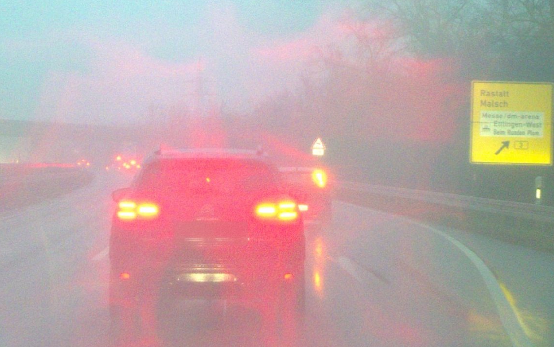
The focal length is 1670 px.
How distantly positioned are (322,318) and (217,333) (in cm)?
90

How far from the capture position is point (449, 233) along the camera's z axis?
45287 mm

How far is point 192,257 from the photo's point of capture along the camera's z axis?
46.1ft

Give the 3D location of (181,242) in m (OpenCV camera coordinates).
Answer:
(-0.81, 0.58, 14.04)

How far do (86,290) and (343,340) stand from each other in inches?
87.3

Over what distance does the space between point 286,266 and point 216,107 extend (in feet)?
4.80

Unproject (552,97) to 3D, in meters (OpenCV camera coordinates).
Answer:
(7.46, -2.03, 45.10)

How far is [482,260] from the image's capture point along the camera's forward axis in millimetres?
45185

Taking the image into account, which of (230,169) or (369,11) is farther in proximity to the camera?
(369,11)

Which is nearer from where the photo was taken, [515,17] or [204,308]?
[204,308]

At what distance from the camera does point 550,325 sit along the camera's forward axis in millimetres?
45119

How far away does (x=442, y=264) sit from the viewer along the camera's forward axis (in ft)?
149

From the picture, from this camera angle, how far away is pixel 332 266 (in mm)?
14211

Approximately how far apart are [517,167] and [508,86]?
7.20ft

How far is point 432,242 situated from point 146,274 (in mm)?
31646

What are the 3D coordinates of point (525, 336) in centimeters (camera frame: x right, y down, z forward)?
(673, 436, 4507)

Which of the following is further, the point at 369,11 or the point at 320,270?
the point at 369,11

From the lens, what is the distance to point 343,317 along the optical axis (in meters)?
14.1

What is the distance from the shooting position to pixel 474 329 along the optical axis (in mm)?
45128

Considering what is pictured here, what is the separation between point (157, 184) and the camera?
14146 mm

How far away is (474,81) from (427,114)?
1.54 m
